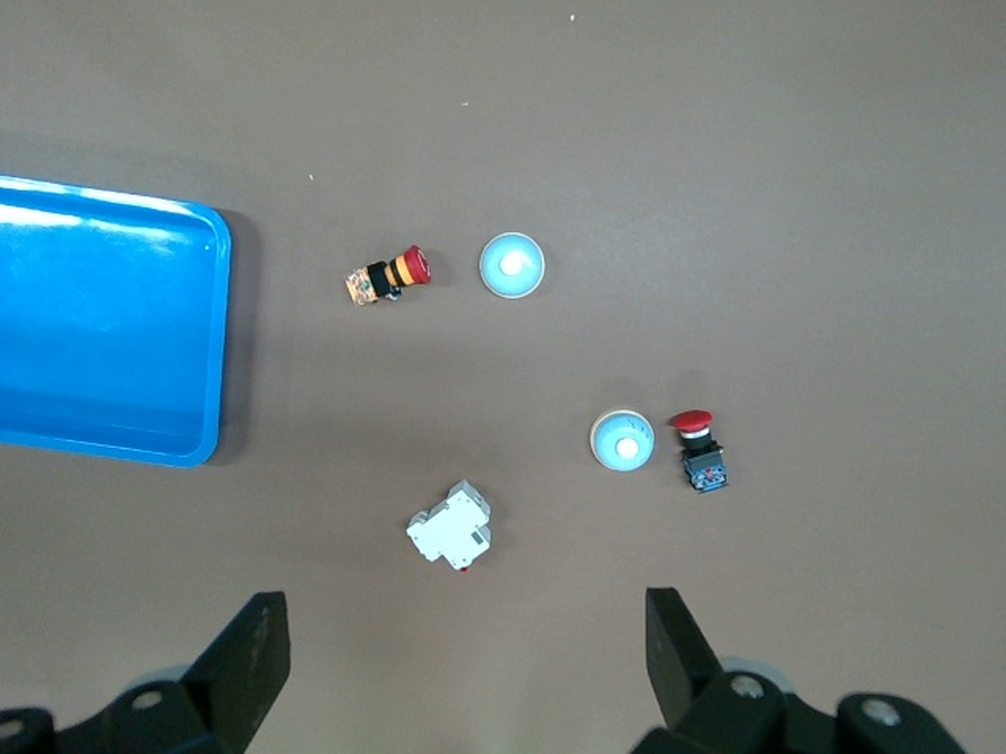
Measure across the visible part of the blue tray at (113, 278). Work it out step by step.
Actual size ≈ 25.7 cm
Edge pixels: (98, 454), (117, 194)
Apparent size = √((117 - 98)² + (454 - 194)²) = 261 px
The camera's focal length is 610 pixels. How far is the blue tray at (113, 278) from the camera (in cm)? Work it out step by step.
Depth = focal length · actual size / apparent size = 610 · 25.7 / 261 = 60.1 cm
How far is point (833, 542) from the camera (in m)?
0.646
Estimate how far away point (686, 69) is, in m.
0.576
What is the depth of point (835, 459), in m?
0.632
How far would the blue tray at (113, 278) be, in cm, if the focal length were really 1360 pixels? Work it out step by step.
Depth = focal length · actual size / apparent size = 1360 · 25.7 / 261 = 133.9 cm
